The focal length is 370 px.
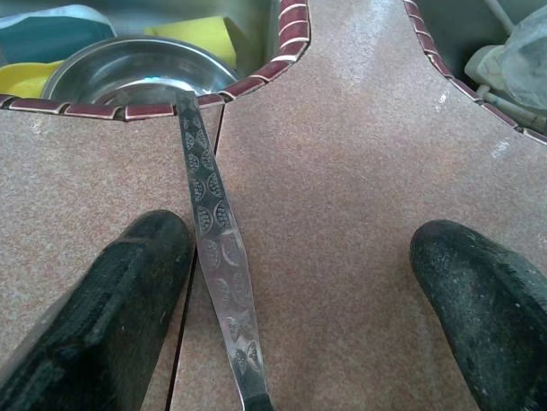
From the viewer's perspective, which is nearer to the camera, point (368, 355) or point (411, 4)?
point (368, 355)

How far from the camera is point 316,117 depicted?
5.64 inches

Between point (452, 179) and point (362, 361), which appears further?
point (452, 179)

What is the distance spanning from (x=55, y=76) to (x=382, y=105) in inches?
8.23

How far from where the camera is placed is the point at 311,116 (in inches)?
5.65

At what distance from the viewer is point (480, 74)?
0.395 m

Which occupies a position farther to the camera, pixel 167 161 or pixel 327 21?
pixel 327 21

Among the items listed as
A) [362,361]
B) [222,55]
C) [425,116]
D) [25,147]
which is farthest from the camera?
[222,55]

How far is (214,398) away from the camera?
0.082m

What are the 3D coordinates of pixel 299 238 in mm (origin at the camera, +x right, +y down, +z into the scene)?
(8, 10, 109)

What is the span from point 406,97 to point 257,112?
0.069 meters

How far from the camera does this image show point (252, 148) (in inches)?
5.08

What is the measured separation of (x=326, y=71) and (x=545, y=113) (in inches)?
12.02

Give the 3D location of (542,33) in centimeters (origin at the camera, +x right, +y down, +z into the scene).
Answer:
(25.3, -16.2, 33.3)

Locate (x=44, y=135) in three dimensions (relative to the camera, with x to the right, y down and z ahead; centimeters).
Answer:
(-7.8, -2.4, 12.2)

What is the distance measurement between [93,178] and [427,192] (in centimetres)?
11.2

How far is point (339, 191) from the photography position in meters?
0.122

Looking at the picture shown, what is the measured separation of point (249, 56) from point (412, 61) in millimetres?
250

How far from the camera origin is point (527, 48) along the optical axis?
340 millimetres

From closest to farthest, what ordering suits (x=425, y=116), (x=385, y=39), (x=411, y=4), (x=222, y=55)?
(x=425, y=116), (x=385, y=39), (x=411, y=4), (x=222, y=55)

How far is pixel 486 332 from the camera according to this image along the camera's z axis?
70 millimetres

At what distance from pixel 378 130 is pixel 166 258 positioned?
0.099 m

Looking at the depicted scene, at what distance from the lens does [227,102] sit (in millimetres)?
143
